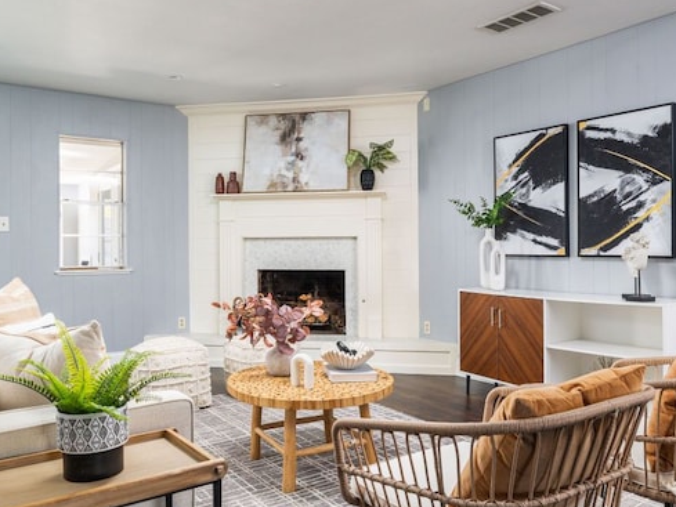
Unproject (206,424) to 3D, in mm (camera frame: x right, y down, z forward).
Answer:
(-826, 1075, 3544)

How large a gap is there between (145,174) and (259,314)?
10.3 feet

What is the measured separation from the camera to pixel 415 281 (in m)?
5.37

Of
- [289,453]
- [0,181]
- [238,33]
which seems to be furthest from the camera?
[0,181]

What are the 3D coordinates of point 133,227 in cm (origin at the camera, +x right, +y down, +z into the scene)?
(-200, -26, 548)

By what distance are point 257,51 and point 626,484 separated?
3548mm

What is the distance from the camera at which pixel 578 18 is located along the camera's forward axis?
11.9 feet

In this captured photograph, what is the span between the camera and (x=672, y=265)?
3.63 metres

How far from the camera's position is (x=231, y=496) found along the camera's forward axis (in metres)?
2.54

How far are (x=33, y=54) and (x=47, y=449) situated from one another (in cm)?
364

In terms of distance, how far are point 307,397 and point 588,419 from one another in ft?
5.04

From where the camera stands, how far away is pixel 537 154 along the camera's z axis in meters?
4.36

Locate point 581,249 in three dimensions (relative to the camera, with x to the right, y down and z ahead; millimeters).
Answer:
(1727, -30, 4095)

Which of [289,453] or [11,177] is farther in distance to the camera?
[11,177]

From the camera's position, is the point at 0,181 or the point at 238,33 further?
the point at 0,181

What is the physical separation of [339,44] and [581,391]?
10.7 feet

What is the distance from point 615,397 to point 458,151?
3.87 metres

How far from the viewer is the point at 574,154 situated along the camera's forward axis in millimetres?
4155

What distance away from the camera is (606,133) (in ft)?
12.9

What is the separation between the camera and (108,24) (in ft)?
11.8

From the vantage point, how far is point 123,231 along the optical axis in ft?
17.9

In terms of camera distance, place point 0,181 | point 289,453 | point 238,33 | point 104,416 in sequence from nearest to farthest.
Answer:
point 104,416 → point 289,453 → point 238,33 → point 0,181

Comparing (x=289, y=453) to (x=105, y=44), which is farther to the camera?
(x=105, y=44)
